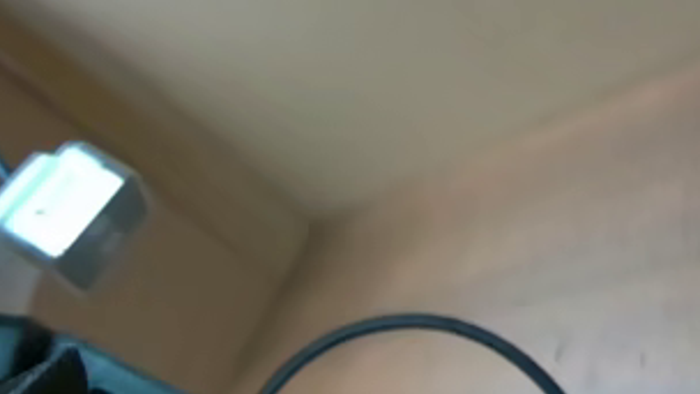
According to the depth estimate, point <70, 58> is 106.5 cm from the camera.
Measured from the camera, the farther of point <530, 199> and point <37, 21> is point <37, 21>.
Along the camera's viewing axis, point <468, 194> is 86.0 cm out.
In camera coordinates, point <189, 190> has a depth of 111.7 cm.
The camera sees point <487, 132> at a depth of 87.1 cm.
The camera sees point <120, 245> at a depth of 28.7 cm.
